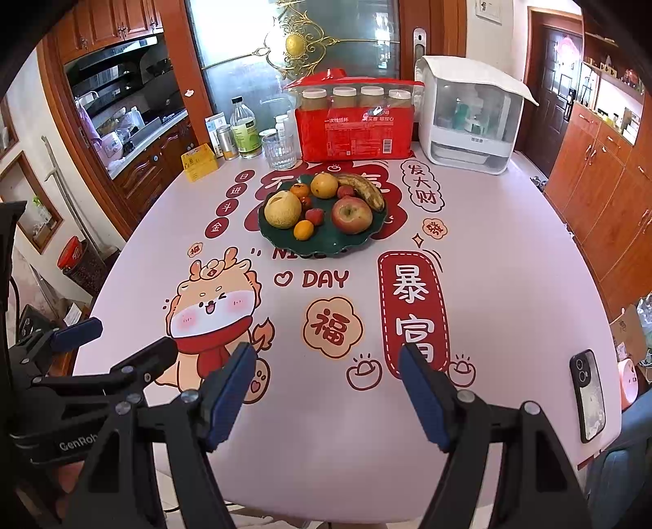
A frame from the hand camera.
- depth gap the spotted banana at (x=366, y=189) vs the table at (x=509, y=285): 0.09 metres.
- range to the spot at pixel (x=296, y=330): 0.34 metres.
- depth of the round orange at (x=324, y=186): 0.46 metres.
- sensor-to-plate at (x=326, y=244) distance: 0.42 metres.
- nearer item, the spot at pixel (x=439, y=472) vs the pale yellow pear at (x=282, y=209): The spot at pixel (x=439, y=472).
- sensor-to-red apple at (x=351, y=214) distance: 0.39 metres.
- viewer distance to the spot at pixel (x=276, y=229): 0.44 metres.
